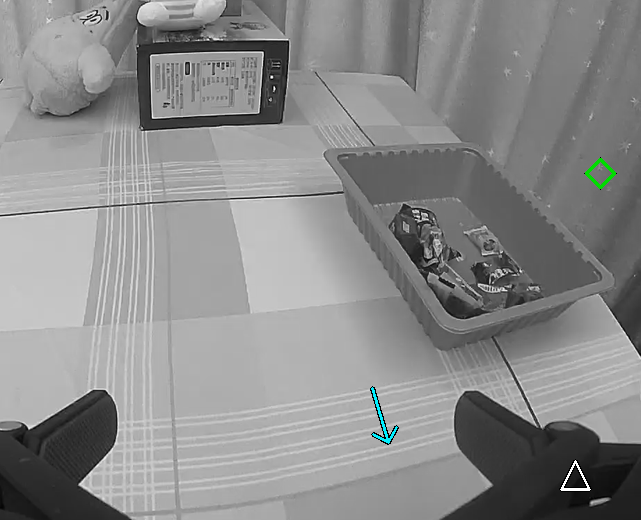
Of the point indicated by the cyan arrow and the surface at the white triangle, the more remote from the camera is the point indicated by the cyan arrow.
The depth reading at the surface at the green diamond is 1.141 meters.
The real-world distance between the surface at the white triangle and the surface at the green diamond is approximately 1.270 meters.
